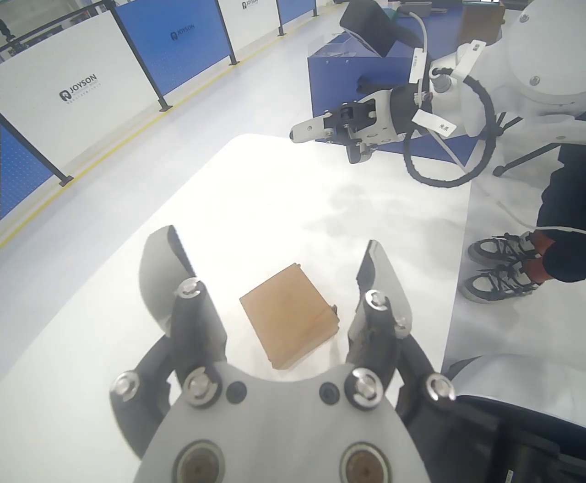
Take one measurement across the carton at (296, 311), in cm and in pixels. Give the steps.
Actual size ≈ 7.7 cm
Edge pixels: (258, 337), (321, 295)
Apparent size = √((321 - 258)² + (337 - 295)²) = 76 px
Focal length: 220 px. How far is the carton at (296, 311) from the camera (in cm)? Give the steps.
Distance from the camera = focal length · actual size / apparent size = 220 · 7.7 / 76 = 22.3 cm
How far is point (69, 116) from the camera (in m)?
2.01
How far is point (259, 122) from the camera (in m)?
2.09
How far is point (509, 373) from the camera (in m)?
0.47
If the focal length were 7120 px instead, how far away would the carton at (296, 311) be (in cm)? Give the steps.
Distance from the camera = focal length · actual size / apparent size = 7120 · 7.7 / 76 = 721.4 cm
